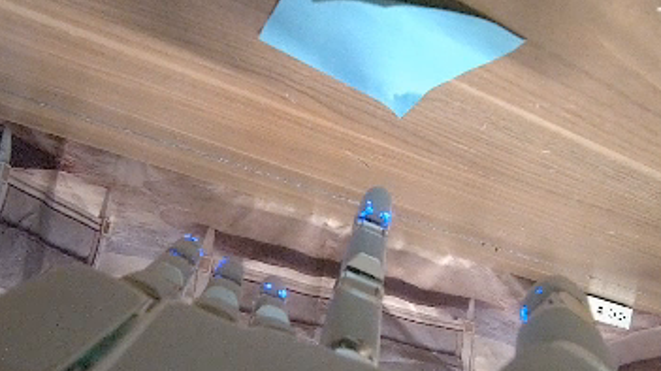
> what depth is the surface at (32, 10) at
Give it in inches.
Estimated at 9.0 inches.
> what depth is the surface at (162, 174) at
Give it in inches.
Estimated at 28.7 inches.
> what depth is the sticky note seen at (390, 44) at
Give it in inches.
Estimated at 6.2 inches.
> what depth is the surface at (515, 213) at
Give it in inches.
Estimated at 15.0 inches.
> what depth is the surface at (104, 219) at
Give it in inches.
Estimated at 27.2 inches.
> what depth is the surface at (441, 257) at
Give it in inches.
Estimated at 35.2 inches.
